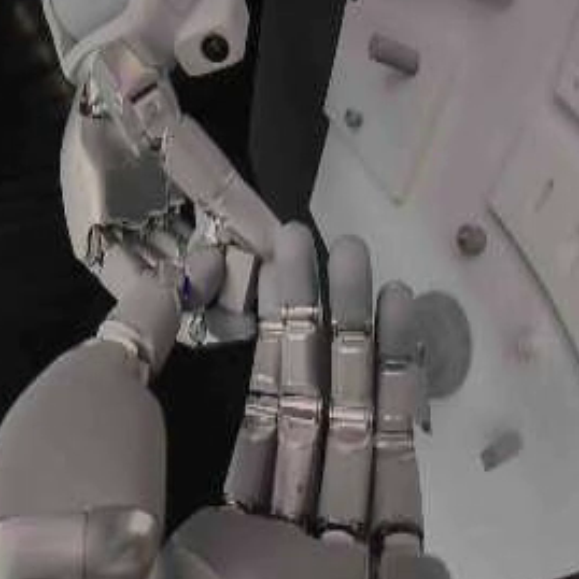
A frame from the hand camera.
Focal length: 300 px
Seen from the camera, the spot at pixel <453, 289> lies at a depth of 0.196 m.
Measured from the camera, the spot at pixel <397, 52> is 0.182 m away.
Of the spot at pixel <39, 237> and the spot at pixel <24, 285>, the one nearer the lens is the spot at pixel <24, 285>.
